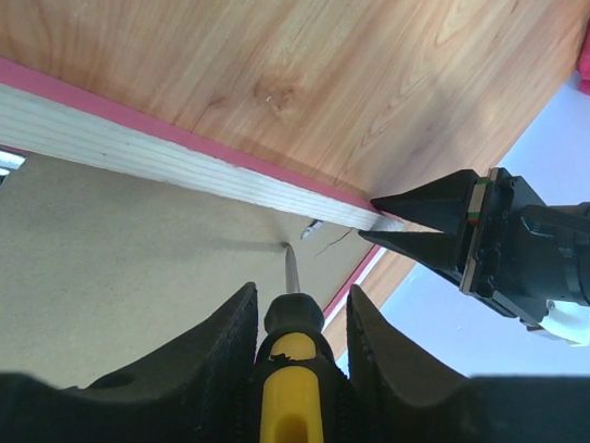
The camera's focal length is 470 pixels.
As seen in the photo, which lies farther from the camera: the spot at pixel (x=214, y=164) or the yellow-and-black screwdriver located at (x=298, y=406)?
the spot at pixel (x=214, y=164)
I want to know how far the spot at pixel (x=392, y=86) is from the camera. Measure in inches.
roughly 10 in
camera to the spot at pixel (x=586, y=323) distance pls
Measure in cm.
roughly 31 cm
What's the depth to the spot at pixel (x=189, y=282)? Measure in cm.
roughly 24 cm
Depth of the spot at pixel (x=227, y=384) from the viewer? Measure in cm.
roughly 8 cm
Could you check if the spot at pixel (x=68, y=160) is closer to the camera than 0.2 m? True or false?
true
